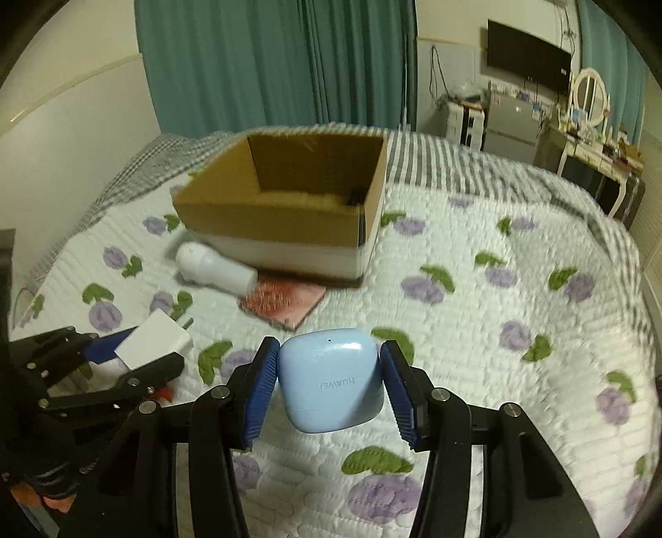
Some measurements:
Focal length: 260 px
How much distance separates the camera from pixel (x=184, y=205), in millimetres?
240 millimetres

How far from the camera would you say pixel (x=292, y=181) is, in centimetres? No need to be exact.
40 centimetres

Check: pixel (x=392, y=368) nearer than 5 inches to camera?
yep

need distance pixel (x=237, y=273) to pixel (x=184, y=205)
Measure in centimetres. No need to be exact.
10 centimetres

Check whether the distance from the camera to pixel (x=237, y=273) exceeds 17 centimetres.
yep

